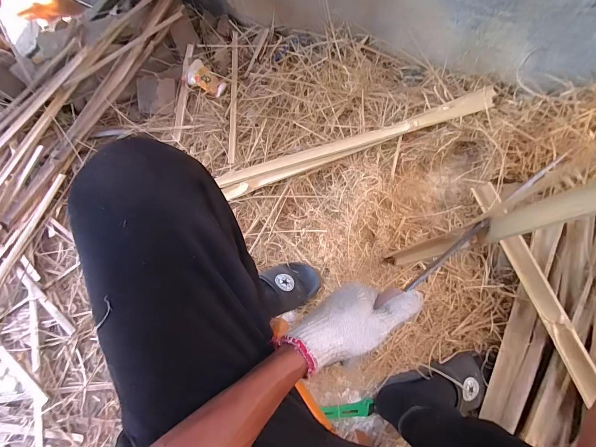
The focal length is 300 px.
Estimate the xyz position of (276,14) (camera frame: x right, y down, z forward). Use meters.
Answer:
(-0.058, -0.550, 0.795)

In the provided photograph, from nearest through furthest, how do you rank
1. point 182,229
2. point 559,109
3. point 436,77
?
point 182,229 < point 559,109 < point 436,77

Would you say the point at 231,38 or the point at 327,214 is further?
the point at 231,38

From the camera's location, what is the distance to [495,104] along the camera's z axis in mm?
706

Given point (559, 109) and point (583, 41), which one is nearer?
point (583, 41)

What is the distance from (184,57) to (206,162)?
326mm

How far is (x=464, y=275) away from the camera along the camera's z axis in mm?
649

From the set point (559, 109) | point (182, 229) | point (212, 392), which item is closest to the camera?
point (182, 229)

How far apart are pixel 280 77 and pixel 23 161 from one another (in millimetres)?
682

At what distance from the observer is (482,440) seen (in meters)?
0.519

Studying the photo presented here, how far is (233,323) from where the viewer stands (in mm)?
275

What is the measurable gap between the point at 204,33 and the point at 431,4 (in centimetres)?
60.4

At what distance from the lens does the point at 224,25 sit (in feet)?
2.869

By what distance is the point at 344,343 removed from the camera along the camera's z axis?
0.307 metres

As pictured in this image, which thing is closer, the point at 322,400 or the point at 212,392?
the point at 212,392

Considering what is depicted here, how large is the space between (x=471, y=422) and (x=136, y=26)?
118.6 centimetres

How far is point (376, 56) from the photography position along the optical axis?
2.539 feet

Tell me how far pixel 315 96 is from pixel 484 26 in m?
0.384

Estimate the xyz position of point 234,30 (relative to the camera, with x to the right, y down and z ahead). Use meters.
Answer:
(-0.180, -0.547, 0.857)

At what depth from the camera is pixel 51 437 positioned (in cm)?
64.9

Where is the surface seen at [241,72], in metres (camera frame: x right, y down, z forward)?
(-0.158, -0.422, 0.843)

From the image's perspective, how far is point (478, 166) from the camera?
0.732 metres

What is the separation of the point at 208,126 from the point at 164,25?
296 mm
